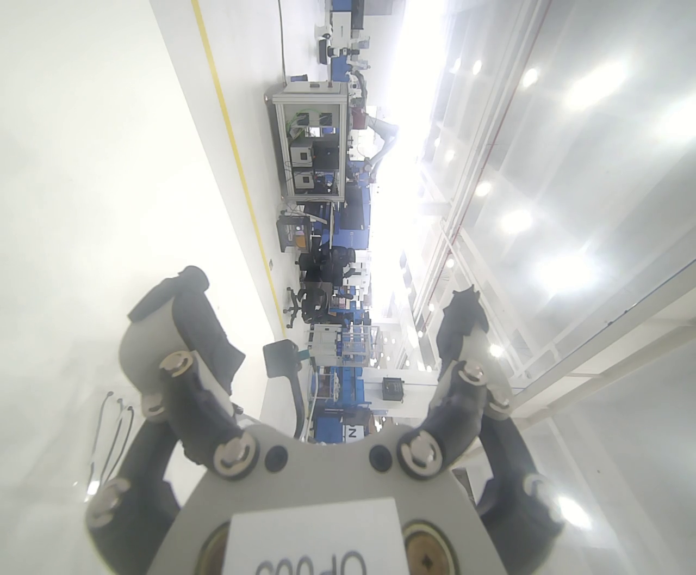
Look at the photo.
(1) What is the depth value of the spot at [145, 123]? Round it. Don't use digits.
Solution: Thirty-two centimetres.
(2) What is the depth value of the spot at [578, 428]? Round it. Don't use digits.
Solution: Three hundred seventy-four centimetres.
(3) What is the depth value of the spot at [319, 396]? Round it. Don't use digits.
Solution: Five hundred fifty-nine centimetres.
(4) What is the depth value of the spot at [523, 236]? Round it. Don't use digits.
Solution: Four hundred fifteen centimetres.
